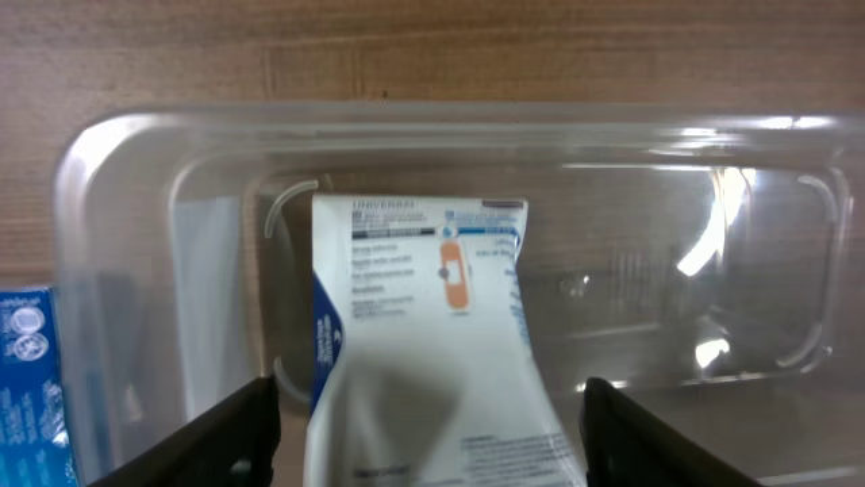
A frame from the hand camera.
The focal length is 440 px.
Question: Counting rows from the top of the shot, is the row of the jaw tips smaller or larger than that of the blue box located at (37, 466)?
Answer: smaller

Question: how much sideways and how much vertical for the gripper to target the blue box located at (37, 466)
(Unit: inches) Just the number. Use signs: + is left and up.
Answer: [5.6, -2.7]

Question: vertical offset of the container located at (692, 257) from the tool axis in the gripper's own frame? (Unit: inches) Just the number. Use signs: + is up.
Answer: -1.1

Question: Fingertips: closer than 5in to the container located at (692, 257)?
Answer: no

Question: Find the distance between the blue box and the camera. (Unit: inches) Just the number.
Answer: 6.2

